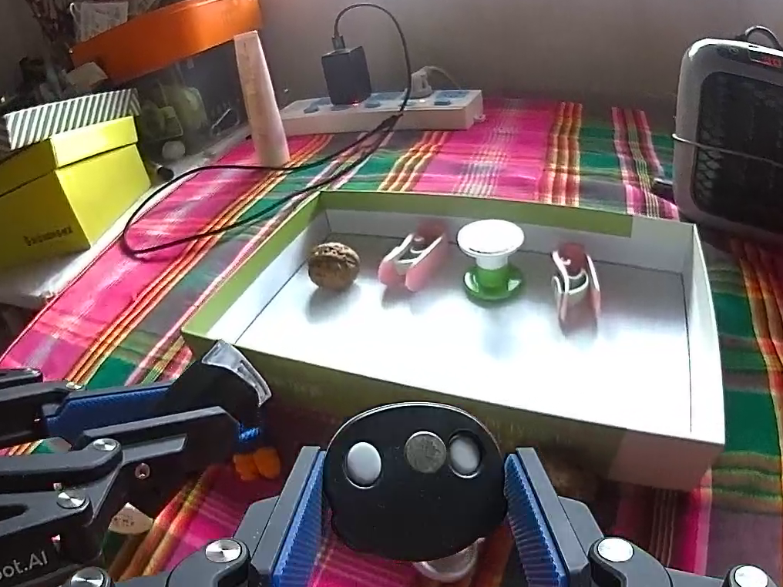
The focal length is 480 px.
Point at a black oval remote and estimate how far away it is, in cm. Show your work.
Pixel: (409, 475)
Edges: (406, 403), (420, 560)
Apparent size = √((420 − 406)² + (560 − 403)²) = 158 px
Real size ≈ 4.1 cm
Distance = focal length × real size / apparent size = 480 × 4.1 / 158 = 12.5 cm
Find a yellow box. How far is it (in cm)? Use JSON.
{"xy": [45, 204], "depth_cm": 37.3}
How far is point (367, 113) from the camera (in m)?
0.481
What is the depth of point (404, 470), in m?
0.114
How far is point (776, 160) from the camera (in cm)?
21.6
